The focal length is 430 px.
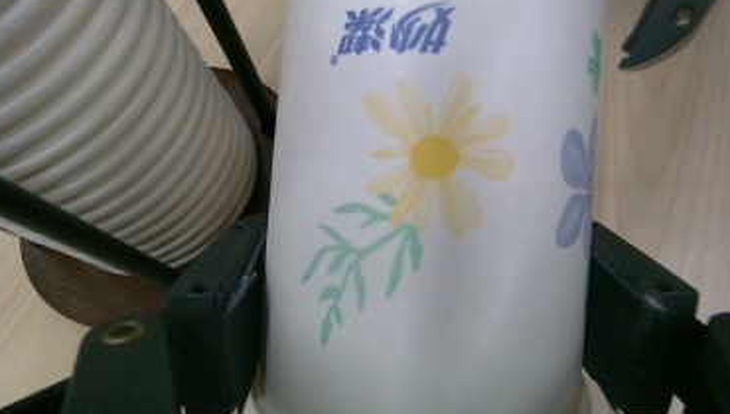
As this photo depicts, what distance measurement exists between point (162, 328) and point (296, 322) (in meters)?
0.020

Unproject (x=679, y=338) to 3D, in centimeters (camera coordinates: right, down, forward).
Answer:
(4.4, 1.8, 5.8)

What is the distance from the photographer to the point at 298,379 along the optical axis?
59 millimetres

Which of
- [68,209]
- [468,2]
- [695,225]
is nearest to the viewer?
[468,2]

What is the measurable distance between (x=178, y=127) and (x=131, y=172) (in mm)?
16

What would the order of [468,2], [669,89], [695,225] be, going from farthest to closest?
[669,89], [695,225], [468,2]

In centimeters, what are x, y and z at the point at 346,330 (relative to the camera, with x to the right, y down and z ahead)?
(-0.2, 1.5, 5.3)

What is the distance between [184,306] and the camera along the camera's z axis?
0.202 ft

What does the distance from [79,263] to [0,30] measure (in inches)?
3.86

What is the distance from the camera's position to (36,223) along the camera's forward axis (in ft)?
0.267

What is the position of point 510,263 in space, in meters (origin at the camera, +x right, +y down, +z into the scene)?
(0.017, 0.007, 0.050)

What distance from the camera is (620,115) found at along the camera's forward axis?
159 millimetres

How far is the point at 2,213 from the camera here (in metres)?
0.076

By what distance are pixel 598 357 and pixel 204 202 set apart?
0.106m

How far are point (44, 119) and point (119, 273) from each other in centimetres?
7.5

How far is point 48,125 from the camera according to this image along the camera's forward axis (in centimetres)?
8.1

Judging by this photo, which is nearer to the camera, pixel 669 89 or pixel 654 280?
pixel 654 280

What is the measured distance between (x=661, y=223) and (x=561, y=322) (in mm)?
112

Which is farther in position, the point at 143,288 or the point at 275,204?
the point at 143,288

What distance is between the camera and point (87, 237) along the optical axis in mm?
93

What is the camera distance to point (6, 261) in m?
0.161

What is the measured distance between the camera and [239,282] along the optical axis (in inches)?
2.67

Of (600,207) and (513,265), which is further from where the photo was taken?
(600,207)
